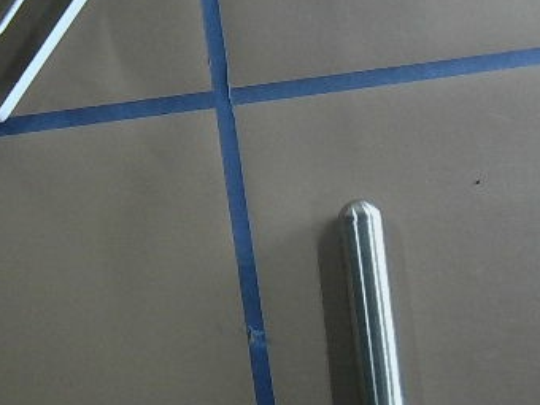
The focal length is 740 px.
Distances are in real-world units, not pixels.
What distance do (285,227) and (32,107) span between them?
0.15 m

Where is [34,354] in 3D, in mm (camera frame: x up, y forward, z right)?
(-82, 398, -126)

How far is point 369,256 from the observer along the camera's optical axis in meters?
0.39

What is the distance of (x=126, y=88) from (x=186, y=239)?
0.294 ft

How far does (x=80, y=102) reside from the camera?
0.41 meters

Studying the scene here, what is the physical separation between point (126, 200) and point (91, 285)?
0.05 meters

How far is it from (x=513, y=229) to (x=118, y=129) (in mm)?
227

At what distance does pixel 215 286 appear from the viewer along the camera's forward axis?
0.40 meters

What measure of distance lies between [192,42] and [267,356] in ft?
0.58

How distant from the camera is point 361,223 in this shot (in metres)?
0.39

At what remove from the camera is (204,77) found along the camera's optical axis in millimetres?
409

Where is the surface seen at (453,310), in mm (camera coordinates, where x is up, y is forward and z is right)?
(-60, 410, 102)

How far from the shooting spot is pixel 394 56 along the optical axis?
0.41 m

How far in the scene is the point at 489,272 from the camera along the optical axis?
412mm

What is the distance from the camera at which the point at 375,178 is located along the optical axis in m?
0.41

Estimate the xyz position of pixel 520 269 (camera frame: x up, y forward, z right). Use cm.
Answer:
(-3.7, 41.3, 14.0)

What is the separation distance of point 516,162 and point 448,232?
5.6 centimetres

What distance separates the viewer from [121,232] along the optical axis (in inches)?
15.86
